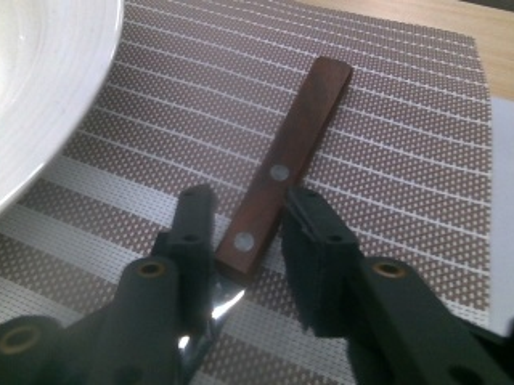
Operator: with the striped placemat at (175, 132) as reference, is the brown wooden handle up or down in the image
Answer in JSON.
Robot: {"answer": "down"}
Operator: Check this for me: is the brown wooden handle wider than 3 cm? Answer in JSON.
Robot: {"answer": false}
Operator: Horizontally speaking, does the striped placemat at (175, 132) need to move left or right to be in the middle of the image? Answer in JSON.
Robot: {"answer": "right"}
